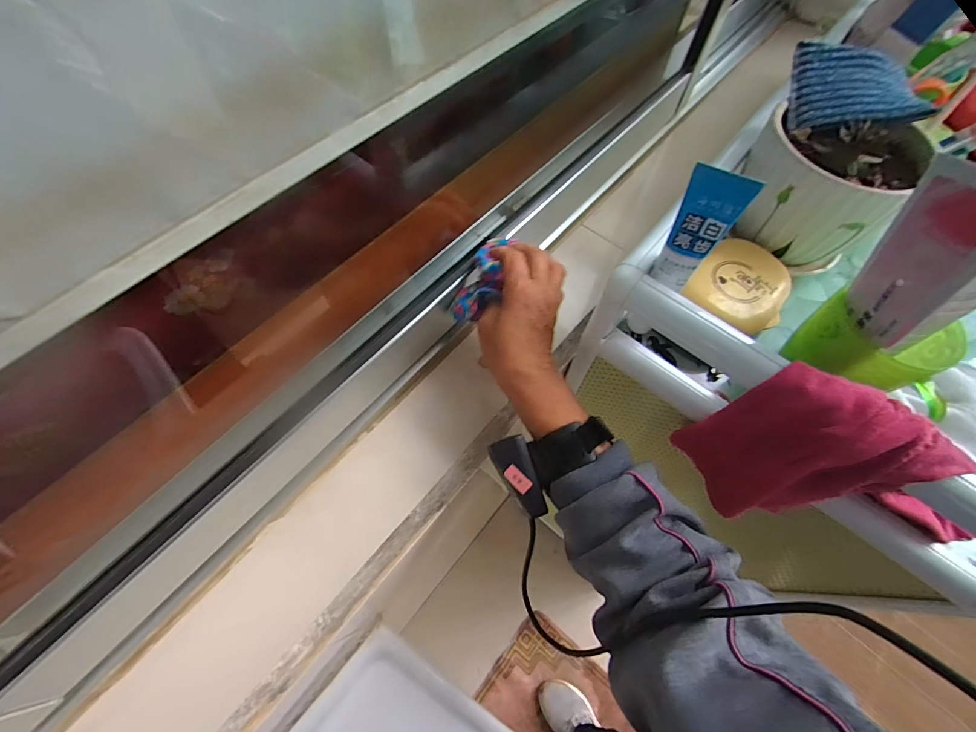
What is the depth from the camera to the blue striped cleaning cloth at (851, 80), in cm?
36.0
